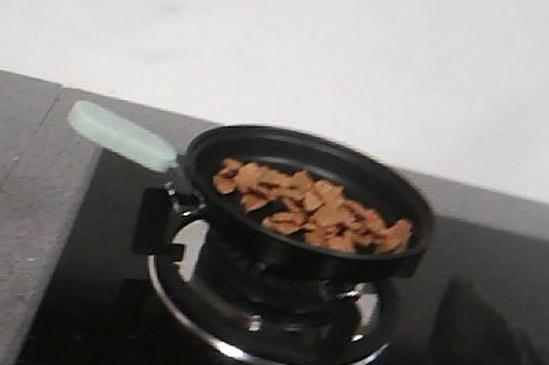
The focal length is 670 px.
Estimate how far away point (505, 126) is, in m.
0.712
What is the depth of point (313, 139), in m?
0.513
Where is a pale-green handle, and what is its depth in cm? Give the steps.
Location: (109, 129)
Edges: (72, 111), (176, 163)
Span in the image = √((176 - 72)² + (163 - 111)²) = 116 px
True span ≈ 6.4 cm
Depth = focal length × true span / span in the image = 670 × 6.4 / 116 = 37.0 cm
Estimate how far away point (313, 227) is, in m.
0.411
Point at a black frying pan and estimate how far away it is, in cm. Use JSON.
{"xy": [368, 183], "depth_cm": 49.9}
